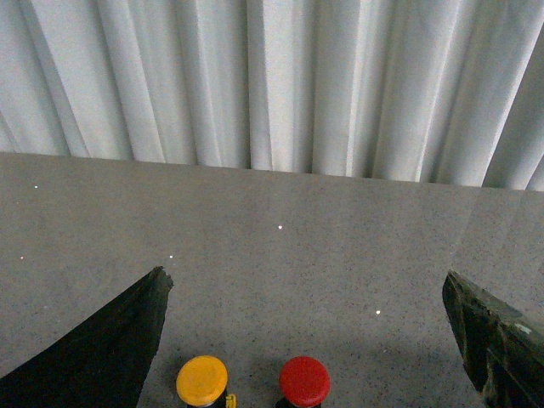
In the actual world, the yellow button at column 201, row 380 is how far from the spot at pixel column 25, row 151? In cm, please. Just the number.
80.1
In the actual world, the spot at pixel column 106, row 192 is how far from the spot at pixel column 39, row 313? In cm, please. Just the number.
30.2
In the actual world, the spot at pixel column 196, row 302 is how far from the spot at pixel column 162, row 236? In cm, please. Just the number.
15.6
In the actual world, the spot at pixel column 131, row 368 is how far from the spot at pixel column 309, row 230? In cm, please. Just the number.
45.7
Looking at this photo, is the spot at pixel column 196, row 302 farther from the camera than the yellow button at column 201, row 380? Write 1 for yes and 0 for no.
1
